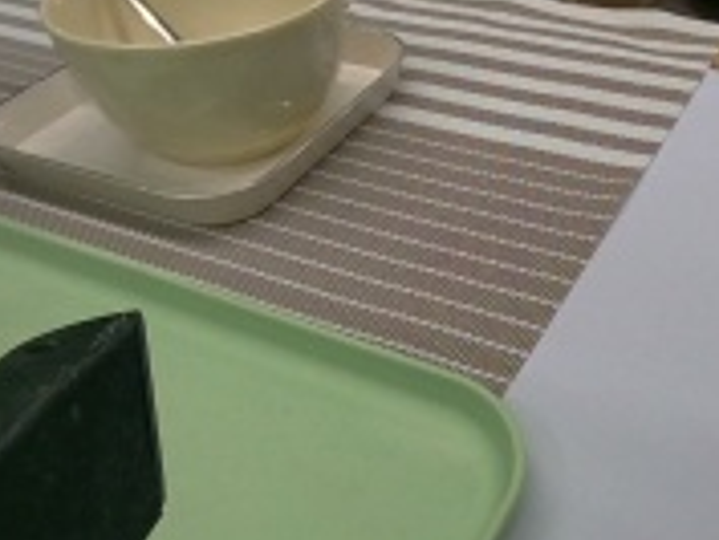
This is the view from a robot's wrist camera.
Question: i need the depth for the green tray @ x=237, y=416
Answer in mm.
Answer: approximately 269 mm

Question: Please report the distance between the lens and pixel x=343, y=432. Answer in mm.
Answer: approximately 258 mm

Question: Please tell me the depth of the placemat @ x=481, y=188 as seen from the camera. Answer in mm.
Answer: approximately 348 mm

